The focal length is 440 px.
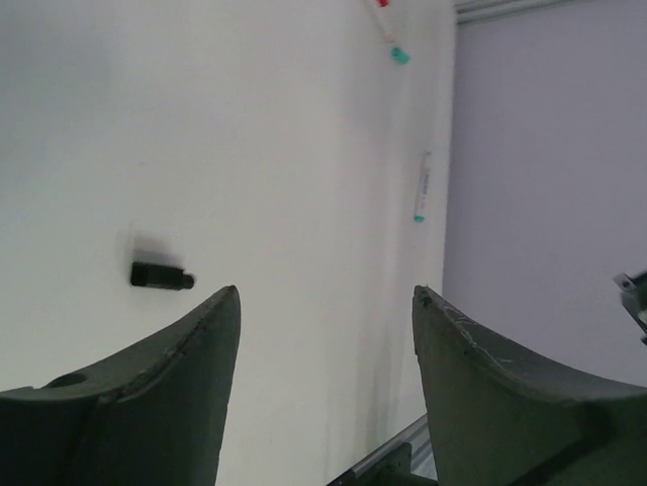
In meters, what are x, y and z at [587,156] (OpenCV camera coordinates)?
(0.437, -0.143, 0.706)

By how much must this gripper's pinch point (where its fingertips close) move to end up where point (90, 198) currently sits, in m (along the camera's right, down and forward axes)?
(-0.104, -0.038, 0.044)

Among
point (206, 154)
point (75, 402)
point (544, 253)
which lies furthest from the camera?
point (544, 253)

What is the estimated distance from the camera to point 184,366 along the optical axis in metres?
0.092

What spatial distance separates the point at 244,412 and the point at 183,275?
0.114 m

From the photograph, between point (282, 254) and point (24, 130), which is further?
point (282, 254)

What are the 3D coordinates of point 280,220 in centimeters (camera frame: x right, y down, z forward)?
(-3.2, -1.7, 32.0)

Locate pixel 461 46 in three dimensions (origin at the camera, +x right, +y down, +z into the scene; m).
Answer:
(0.265, -0.378, 0.828)

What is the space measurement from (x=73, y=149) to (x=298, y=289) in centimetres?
19.6

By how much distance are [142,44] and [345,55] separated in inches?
9.13

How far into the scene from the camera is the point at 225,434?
0.275 m

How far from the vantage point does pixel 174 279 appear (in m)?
0.225

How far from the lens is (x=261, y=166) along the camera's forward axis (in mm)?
300

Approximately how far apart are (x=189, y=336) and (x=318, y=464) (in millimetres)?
331

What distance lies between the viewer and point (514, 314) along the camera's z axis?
0.731 m

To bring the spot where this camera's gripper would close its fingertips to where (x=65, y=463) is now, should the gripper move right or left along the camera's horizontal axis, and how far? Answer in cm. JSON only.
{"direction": "left", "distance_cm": 3.5}

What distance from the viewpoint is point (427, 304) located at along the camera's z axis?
0.125 metres

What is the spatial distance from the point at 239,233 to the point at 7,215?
13.3cm

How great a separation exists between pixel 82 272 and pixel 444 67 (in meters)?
0.676

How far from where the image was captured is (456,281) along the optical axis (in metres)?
0.781

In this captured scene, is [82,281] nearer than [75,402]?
No

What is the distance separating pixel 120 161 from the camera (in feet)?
0.676

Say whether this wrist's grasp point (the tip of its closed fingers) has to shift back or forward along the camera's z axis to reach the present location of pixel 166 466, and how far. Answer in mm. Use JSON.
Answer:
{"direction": "back", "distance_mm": 67}

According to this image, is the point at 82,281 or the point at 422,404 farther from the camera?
the point at 422,404

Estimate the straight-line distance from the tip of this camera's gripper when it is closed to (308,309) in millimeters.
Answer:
212

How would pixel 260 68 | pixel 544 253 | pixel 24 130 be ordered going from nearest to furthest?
pixel 24 130, pixel 260 68, pixel 544 253

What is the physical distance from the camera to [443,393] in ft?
0.352
